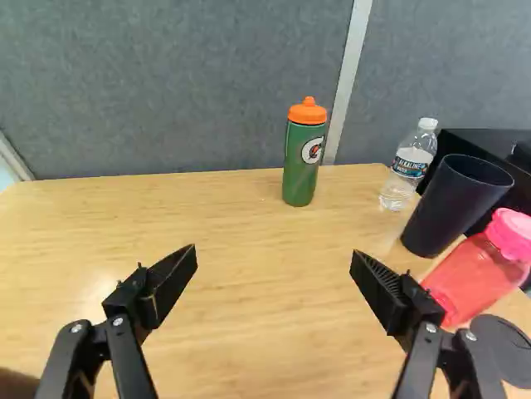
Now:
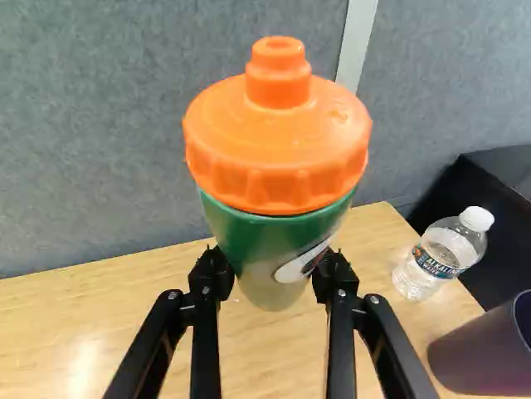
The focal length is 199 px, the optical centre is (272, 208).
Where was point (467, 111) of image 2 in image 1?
[443, 92]
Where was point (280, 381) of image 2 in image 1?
[292, 236]
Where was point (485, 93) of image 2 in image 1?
[456, 78]
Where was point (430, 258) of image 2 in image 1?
[401, 160]
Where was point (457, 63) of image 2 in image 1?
[429, 52]
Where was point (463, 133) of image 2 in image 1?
[442, 111]
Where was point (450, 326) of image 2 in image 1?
hidden
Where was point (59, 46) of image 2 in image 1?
[191, 10]
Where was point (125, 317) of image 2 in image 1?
[184, 200]
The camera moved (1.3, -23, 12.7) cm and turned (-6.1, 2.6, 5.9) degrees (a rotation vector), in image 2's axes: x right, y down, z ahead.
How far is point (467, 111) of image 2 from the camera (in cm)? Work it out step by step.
Same point in image 1: (443, 92)
Lens distortion: too large to triangulate
Estimated depth ~ 40.3 cm
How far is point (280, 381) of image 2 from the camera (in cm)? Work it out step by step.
Same point in image 1: (292, 236)
Lens distortion: small
With the camera's turn undone = (292, 236) rotated by (6.1, -2.6, -5.9) degrees = (284, 213)
Disparity in y = 213 - 381 = -168 px
Pixels from centre = 213 - 208 = 5 px
Depth = (focal length * move down - pixels from centre * move ahead) / disparity = (199 * (-23) - 5 * 12.7) / (-168) = (-4577 - 63.5) / (-168) = -4640.5 / (-168) = 27.6 cm
